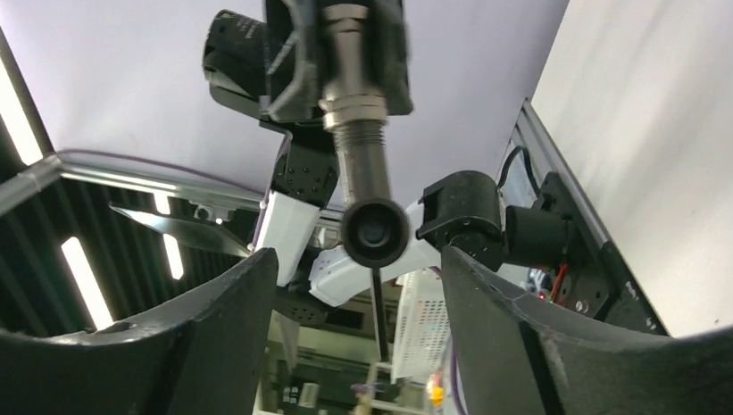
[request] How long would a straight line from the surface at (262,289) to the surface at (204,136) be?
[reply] Roughly 71.2 centimetres in a straight line.
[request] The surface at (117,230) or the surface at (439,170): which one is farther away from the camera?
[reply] The surface at (117,230) is the farther one.
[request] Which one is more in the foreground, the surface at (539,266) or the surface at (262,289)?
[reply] It's the surface at (262,289).
